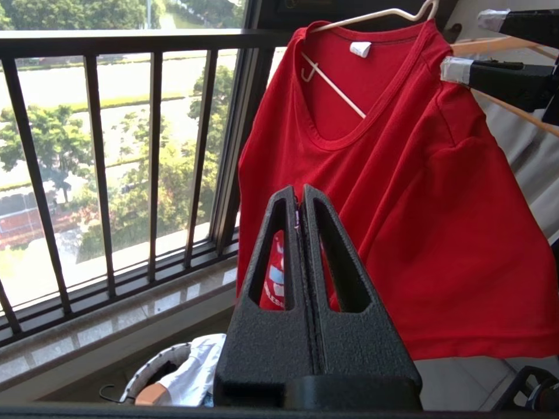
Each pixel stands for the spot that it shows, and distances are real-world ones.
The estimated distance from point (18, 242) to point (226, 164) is 66.3 centimeters.
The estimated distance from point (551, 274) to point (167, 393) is 102.0 centimeters.
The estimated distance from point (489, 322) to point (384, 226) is 13.2 centimeters.
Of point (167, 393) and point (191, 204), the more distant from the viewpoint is point (191, 204).
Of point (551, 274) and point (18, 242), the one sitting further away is point (18, 242).
